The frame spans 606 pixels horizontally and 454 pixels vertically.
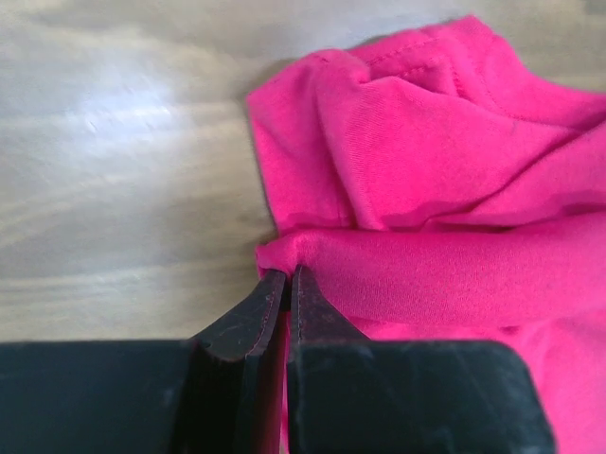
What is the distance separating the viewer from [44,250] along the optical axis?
0.130 m

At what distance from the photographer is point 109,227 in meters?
0.132

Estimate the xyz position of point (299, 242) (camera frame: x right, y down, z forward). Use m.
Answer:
(-0.002, 0.004, 0.135)

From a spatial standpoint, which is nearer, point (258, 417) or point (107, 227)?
point (258, 417)

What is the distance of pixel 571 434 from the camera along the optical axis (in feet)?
0.599

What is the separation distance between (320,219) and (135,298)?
7.8cm

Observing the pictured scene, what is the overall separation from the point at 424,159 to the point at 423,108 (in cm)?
1.9

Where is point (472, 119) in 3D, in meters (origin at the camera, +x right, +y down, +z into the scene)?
(0.060, -0.041, 0.133)

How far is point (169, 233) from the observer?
0.448 feet

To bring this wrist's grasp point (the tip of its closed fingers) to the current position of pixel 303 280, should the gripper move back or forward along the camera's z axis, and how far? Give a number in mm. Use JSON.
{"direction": "back", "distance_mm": 28}

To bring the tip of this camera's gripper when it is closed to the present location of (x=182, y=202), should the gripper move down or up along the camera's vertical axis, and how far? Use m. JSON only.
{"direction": "up", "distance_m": 0.027}

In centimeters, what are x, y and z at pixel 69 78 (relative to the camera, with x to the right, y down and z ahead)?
(-7.3, -4.8, 11.4)

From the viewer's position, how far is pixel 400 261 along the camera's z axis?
0.139 metres

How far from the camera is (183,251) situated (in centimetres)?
14.0

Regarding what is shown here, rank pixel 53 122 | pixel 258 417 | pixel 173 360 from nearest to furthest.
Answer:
1. pixel 173 360
2. pixel 258 417
3. pixel 53 122

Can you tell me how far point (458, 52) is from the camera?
12.7cm

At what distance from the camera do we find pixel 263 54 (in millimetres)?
122

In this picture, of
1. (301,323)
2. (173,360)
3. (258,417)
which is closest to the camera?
(173,360)

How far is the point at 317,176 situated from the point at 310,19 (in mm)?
52

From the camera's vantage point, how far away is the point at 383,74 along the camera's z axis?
12.7 centimetres

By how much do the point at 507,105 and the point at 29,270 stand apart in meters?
0.189

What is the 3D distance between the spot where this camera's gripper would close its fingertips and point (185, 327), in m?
0.049

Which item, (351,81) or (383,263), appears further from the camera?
(383,263)

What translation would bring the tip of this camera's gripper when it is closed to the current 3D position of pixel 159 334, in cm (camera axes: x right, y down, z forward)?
(-5.4, 2.5, 0.0)

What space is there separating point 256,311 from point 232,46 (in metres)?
0.085

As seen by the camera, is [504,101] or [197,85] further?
[504,101]

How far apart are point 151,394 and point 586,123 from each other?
185 mm
